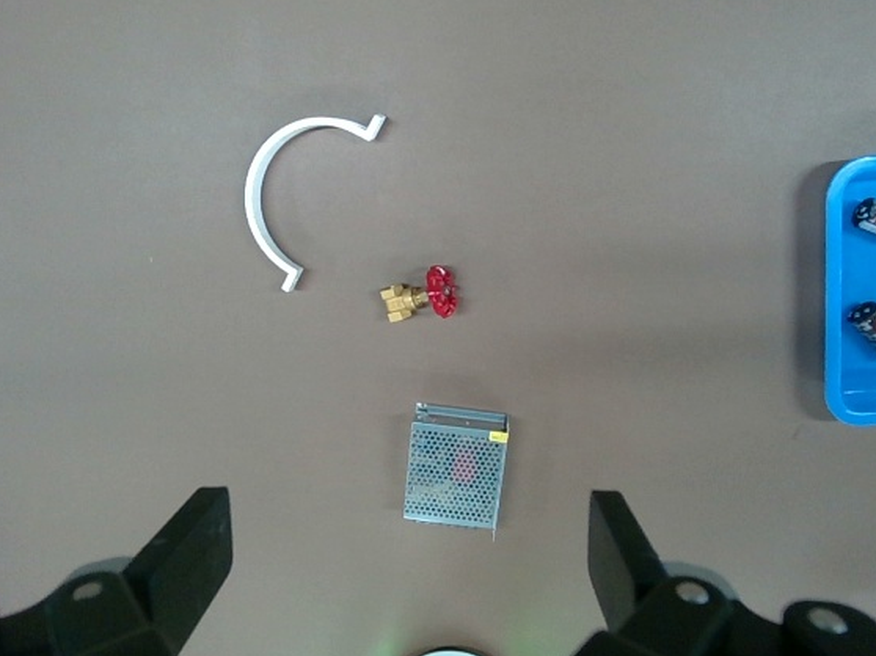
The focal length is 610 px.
[INFO] gripper move toward the red valve: right by 2 millimetres, then up by 32 millimetres, then forward by 430 millimetres
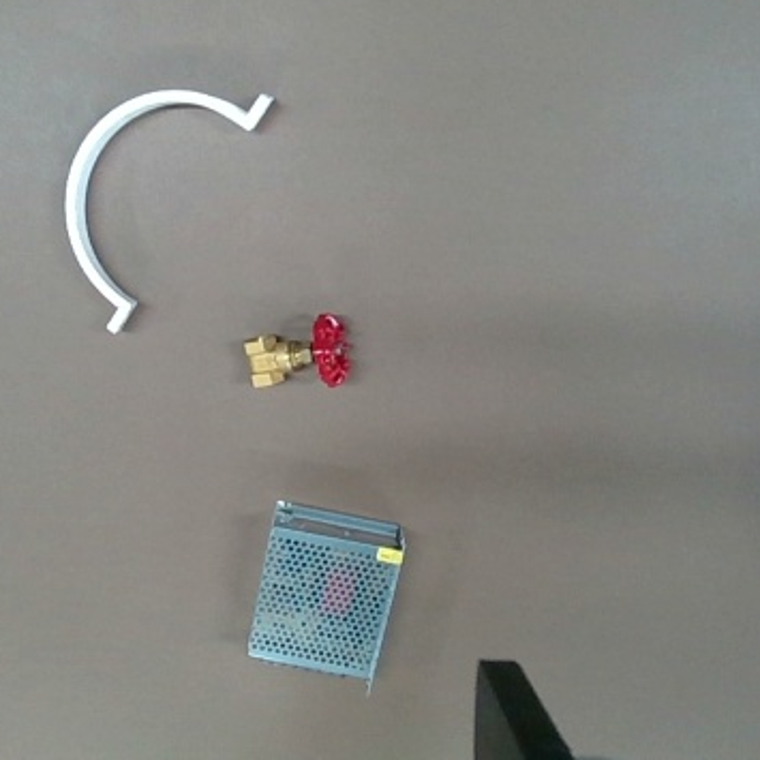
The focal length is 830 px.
[INFO] gripper move toward the red valve: right by 43 millimetres, then up by 58 millimetres, then forward by 422 millimetres
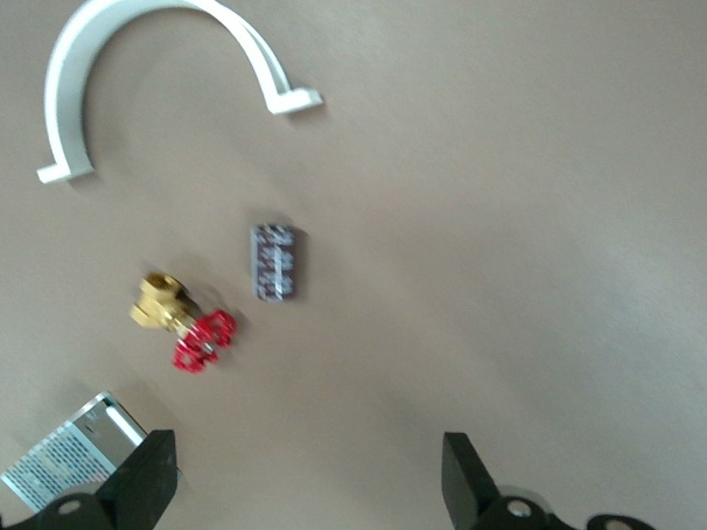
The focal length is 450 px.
[INFO] gripper move toward the brass valve near (159, 308): left by 117 millimetres, then up by 31 millimetres, then forward by 162 millimetres
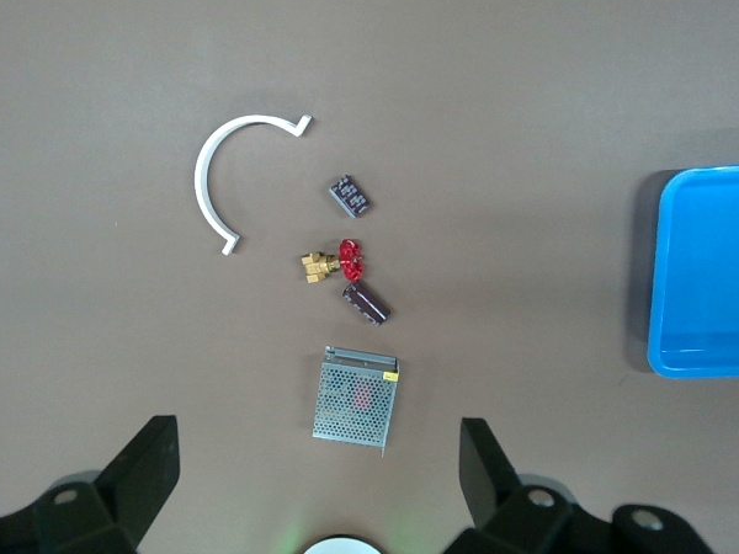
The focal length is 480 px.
[INFO] gripper move toward the brass valve near (318, 265): left by 29 millimetres, then up by 22 millimetres, then forward by 438 millimetres
